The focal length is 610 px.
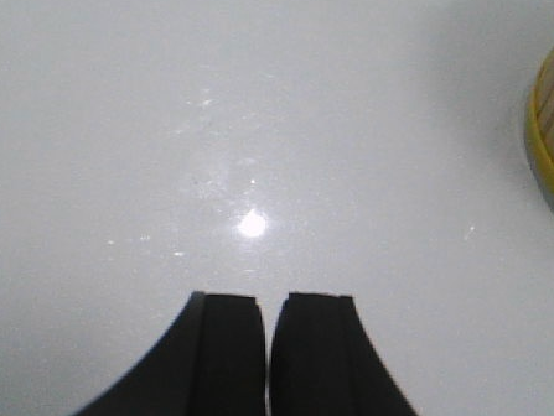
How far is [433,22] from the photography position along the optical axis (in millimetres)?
442

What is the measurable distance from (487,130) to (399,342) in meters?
0.16

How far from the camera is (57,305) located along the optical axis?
319 millimetres

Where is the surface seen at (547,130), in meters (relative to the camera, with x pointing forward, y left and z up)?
(0.358, -0.158, 0.045)

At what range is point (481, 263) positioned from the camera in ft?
1.10

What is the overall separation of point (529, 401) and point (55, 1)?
40.6 centimetres

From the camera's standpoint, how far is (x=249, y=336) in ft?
0.33

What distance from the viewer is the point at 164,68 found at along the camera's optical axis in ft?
1.35

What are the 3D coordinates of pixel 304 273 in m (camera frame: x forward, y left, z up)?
(0.332, -0.015, -0.035)

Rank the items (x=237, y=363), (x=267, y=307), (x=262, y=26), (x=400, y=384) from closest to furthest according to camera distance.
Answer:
(x=237, y=363)
(x=400, y=384)
(x=267, y=307)
(x=262, y=26)

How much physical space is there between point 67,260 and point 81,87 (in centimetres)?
13.0

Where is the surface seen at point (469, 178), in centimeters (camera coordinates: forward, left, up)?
(36.7, -11.5, 1.8)

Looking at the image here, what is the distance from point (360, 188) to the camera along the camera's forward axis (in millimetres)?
362

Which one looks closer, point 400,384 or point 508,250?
point 400,384

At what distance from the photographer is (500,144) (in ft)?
1.25

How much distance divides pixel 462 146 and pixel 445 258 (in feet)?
0.27

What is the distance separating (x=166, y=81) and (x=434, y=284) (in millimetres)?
217

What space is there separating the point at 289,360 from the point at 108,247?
0.26m

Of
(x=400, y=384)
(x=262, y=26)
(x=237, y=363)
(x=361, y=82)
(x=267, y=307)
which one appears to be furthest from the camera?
(x=262, y=26)

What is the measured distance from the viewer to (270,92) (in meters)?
0.40

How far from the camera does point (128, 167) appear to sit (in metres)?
0.37

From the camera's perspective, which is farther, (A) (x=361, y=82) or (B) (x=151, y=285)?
(A) (x=361, y=82)

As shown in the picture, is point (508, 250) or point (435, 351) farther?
point (508, 250)
